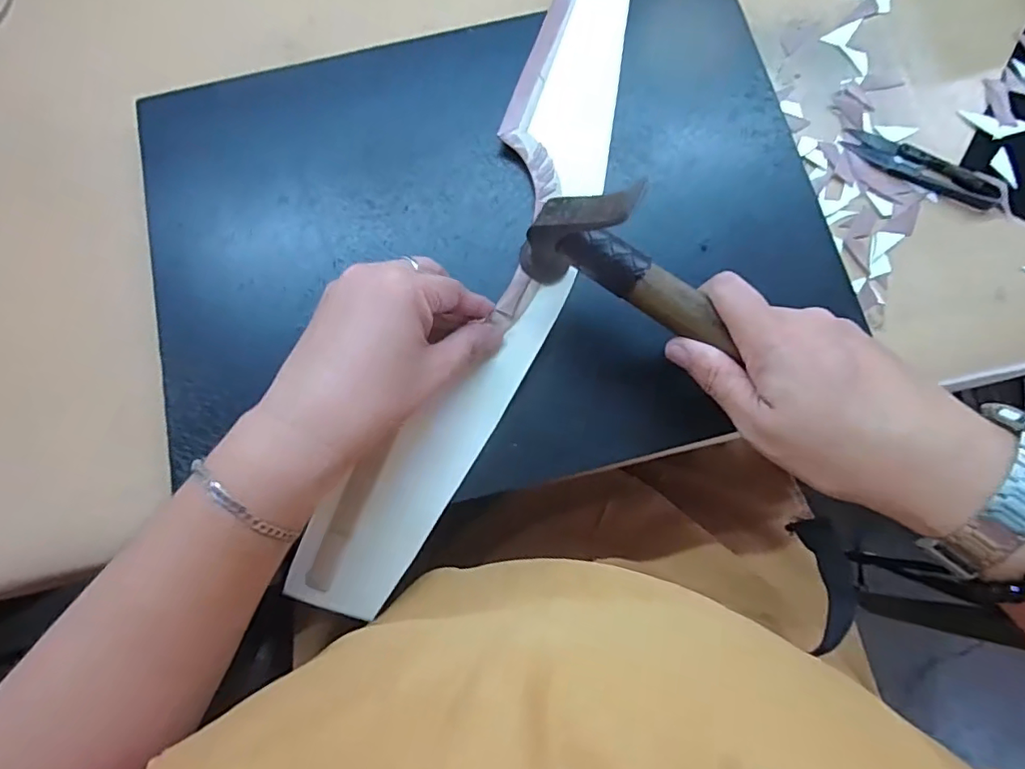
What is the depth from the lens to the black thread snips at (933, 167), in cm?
36.7
